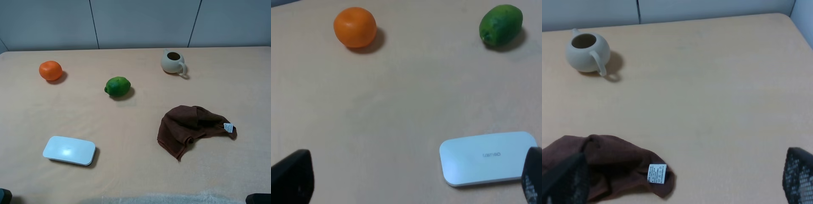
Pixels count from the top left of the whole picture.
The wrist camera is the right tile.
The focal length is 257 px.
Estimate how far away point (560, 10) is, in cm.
62.6
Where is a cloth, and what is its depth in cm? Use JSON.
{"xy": [612, 166], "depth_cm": 37.1}
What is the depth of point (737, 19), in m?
0.665
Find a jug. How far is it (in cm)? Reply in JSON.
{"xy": [586, 51], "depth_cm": 49.6}
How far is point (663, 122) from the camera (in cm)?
45.9
